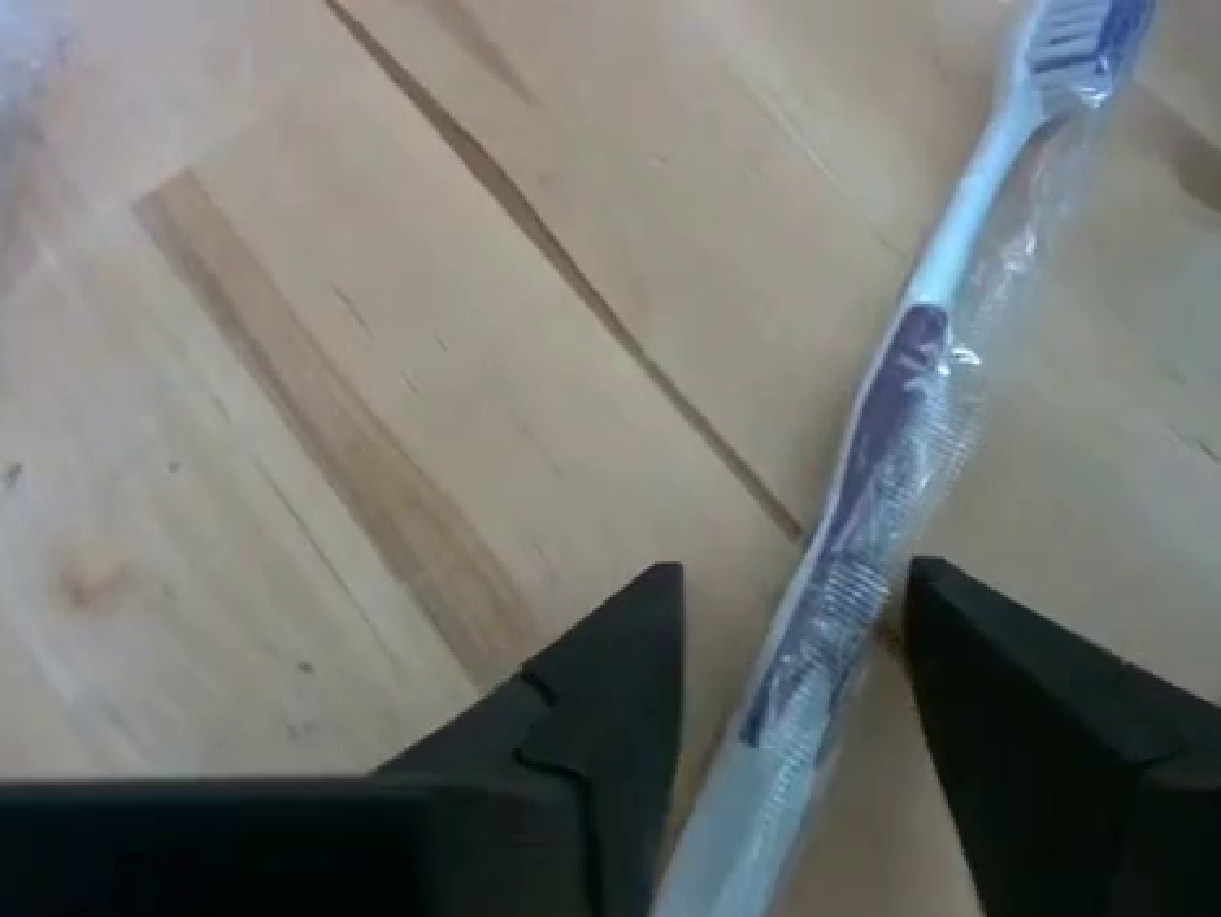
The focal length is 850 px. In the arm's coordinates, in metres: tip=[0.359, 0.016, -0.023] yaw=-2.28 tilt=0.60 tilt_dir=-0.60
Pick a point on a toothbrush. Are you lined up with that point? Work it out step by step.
Toothbrush: at (1069, 53)
Spot straight below the gripper: (815, 609)
Offset right in the picture ≈ 0.034 m
Offset up in the picture ≈ 0.070 m
Picture right, in the arm's axes = (cos(yaw), sin(yaw)) = (cos(-2.28), sin(-2.28)) = (-0.651, -0.759)
Picture up, in the arm's axes = (-sin(yaw), cos(yaw)) = (0.759, -0.651)
Move = offset right × picture right + offset up × picture up = 0.034 × (-0.651, -0.759) + 0.070 × (0.759, -0.651) = (0.031, -0.071) m
Target = tip + move = (0.359, 0.016) + (0.031, -0.071) = (0.390, -0.055) m
Length of the move = √(0.031² + (-0.071)²) = 0.077 m
Lined up (within 0.02 m)? 0.077 ≥ 0.02, so no
